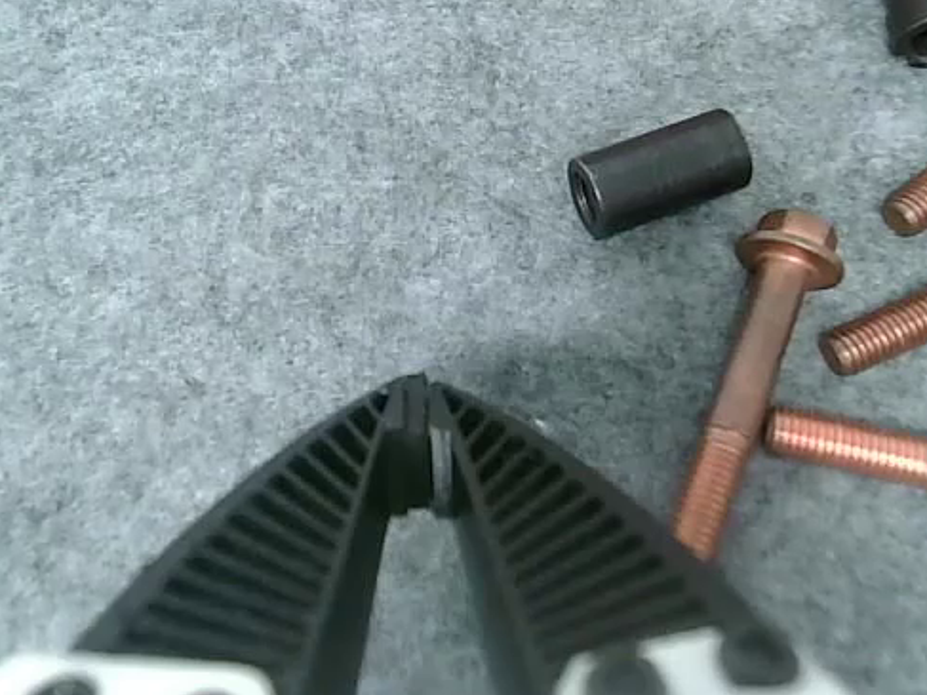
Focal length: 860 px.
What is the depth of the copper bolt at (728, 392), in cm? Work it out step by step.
Physical size: about 5.9 cm
Edge pixels: (681, 496), (810, 214)
Apparent size = sqrt((810 - 681)^2 + (496 - 214)^2) = 310 px
Distance = focal length * physical size / apparent size = 860 * 5.9 / 310 = 16.4 cm
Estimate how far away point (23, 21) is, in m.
0.22
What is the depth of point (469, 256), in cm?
18.3
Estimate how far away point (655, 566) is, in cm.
8.9
